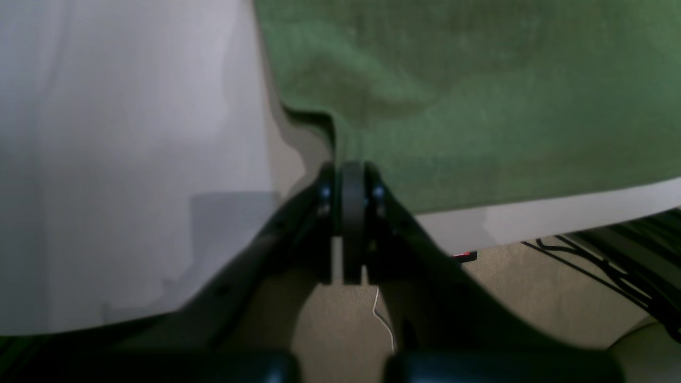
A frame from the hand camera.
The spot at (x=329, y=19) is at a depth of 11.8 cm.
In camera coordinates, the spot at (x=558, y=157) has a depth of 14.3 cm.
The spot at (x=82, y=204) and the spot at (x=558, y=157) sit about 22.8 cm from each other.
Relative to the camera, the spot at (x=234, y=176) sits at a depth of 12.7 cm.
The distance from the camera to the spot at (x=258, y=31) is 11.0 cm.
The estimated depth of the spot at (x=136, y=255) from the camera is 13.8 cm.
